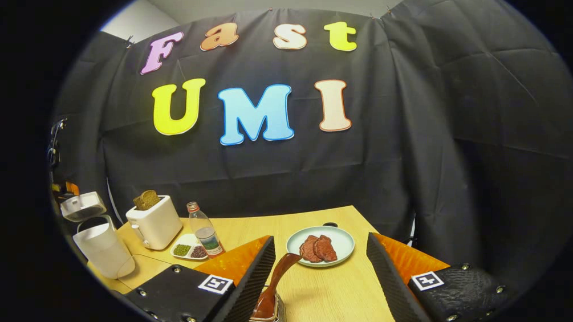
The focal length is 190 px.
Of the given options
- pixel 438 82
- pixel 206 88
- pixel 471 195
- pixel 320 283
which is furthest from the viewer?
pixel 206 88

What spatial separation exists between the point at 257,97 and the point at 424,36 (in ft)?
3.347

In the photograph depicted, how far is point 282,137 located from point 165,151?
0.654 metres

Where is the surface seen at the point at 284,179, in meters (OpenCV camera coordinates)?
(-0.009, 0.101, 0.906)

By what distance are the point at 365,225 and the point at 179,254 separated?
65.9 centimetres

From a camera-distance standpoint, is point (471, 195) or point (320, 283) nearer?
point (320, 283)

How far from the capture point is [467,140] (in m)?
0.476

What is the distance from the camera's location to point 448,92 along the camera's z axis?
52.9 centimetres

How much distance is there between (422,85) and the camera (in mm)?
678

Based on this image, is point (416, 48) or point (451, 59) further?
point (416, 48)

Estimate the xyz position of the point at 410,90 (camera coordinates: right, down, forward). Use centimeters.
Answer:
(64.4, -43.7, 75.1)

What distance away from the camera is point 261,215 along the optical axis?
91.4cm

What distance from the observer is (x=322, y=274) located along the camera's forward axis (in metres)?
0.366

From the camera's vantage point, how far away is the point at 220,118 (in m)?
0.867

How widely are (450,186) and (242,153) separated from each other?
996 mm

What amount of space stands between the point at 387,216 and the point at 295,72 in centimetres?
103.5

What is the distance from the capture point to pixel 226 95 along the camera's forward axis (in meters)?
0.853

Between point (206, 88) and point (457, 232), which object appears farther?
point (206, 88)

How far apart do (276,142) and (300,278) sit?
685mm

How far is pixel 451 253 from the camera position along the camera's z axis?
1.561 ft

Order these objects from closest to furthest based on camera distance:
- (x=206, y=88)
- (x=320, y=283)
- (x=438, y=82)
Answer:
(x=320, y=283) → (x=438, y=82) → (x=206, y=88)

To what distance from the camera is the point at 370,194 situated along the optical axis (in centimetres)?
90.3

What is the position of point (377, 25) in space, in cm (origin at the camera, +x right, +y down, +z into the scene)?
(59.2, -113.4, 85.9)
